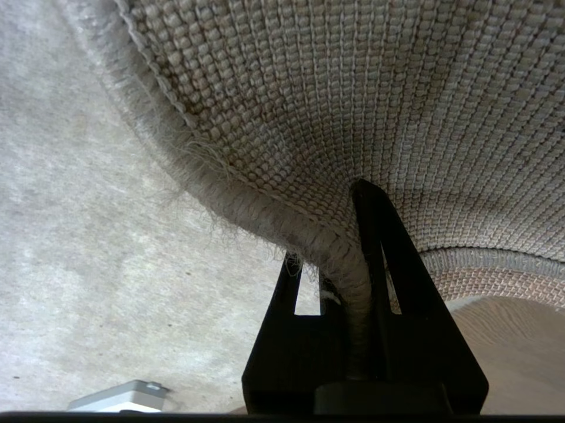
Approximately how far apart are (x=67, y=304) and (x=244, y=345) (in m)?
0.181

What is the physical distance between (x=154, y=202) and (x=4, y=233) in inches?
4.65

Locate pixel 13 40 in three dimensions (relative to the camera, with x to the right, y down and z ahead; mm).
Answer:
(-115, -73, 174)

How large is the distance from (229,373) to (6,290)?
275 millimetres

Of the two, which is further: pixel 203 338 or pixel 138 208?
pixel 203 338

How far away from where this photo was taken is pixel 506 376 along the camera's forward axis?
47.6 centimetres

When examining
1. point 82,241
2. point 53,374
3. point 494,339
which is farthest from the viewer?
point 53,374

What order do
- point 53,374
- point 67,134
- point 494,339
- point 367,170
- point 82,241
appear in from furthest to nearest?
point 53,374
point 494,339
point 82,241
point 67,134
point 367,170

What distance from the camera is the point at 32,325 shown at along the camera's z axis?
1.326 ft

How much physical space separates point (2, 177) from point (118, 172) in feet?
0.225

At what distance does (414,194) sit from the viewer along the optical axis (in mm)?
179

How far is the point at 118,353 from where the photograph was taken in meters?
0.462

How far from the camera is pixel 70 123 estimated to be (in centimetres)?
20.7

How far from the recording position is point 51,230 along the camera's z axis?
28.0 cm

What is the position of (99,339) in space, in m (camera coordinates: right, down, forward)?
(-0.197, 0.140, 0.431)

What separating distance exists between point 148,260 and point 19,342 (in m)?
0.246

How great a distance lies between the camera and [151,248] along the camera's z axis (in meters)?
0.294

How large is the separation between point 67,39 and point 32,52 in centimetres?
2.0

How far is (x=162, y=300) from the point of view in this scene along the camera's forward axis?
14.04 inches

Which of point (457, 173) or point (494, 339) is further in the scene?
point (494, 339)

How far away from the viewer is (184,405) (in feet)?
2.050

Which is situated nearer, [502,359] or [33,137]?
[33,137]

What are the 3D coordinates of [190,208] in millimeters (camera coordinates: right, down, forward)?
(-59, -2, 257)
